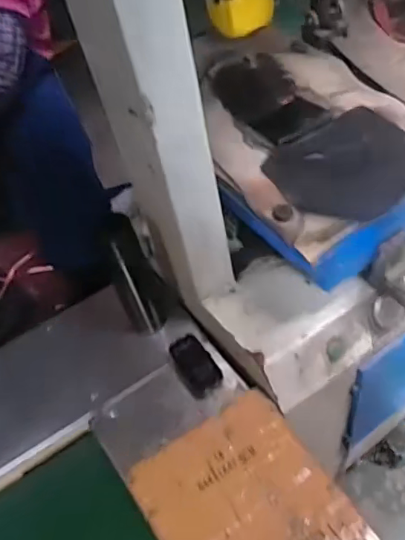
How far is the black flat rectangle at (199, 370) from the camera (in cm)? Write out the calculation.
Opposite edges: (176, 339), (213, 391)
True size: about 10.3 cm
Size in the image = sqrt((213 - 176)^2 + (391 - 339)^2) = 64 px
Focal length: about 510 px
Depth = focal length * true size / size in the image = 510 * 10.3 / 64 = 82.1 cm
